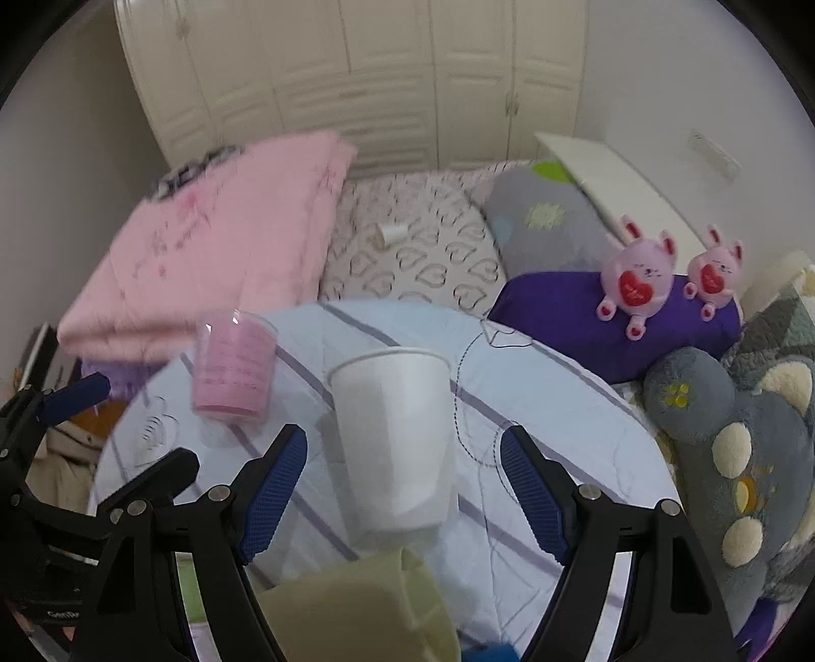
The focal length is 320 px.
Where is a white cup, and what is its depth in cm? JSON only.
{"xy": [392, 437], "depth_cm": 14.8}
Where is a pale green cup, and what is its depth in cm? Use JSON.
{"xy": [367, 606], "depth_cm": 9.4}
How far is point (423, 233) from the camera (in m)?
0.96
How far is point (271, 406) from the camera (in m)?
0.22
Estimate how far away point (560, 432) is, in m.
0.19
